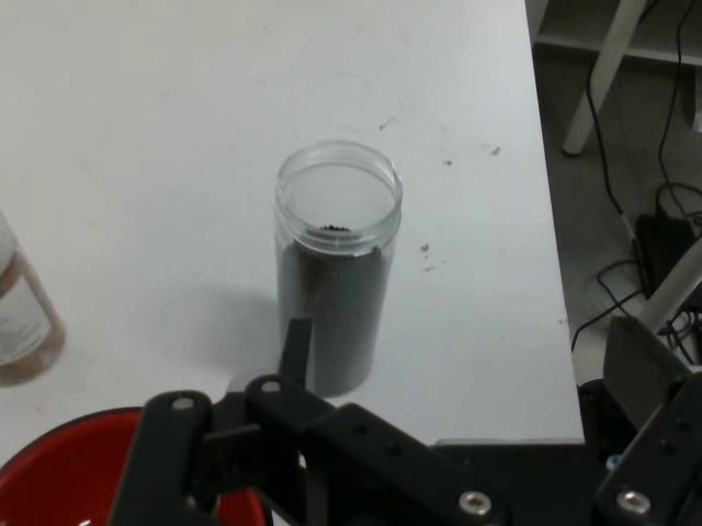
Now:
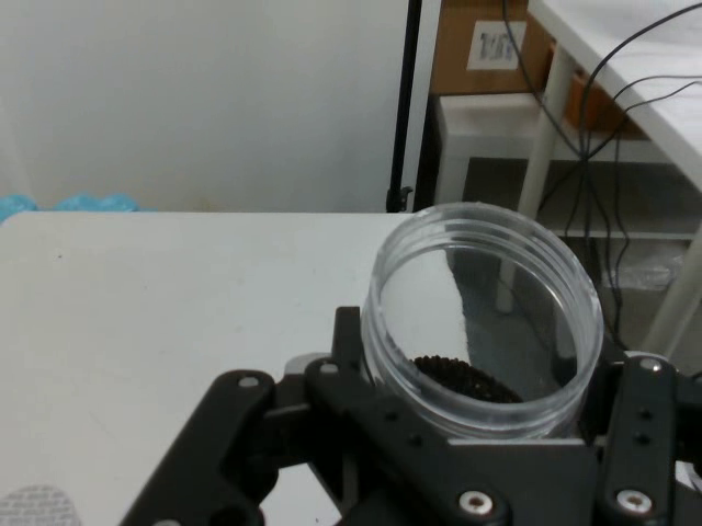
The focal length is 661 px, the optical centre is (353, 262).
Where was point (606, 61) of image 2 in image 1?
out of view
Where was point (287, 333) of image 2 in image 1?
[317, 93]
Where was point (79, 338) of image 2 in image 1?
[66, 67]
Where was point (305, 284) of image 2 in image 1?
[346, 40]
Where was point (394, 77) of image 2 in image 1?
out of view
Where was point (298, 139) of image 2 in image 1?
out of view
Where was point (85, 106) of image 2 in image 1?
out of view
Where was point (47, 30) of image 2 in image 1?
out of view
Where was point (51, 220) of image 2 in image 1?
out of view
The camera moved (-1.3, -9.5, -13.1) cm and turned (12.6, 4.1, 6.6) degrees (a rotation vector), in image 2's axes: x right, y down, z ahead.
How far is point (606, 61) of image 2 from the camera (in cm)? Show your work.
Same point in image 1: out of view, so can't triangulate
Depth by eye ≈ 92.0 cm
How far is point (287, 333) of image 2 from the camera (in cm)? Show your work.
Same point in image 1: (317, 93)
Lens distortion: small
Corrected for the turn = (317, 93) rotated by (-12.6, -4.1, -6.6) degrees = (260, 249)
Disparity in y = 249 − 333 = -84 px
Pixels from centre = 249 − 262 = -13 px
Depth = (focal length × move down − pixels from centre × move ahead) ÷ disparity = (661 × (-9.5) − (-13) × (-13.1)) ÷ (-84) = (-6279.5 − 170.3) ÷ (-84) = -6449.8 ÷ (-84) = 76.8 cm
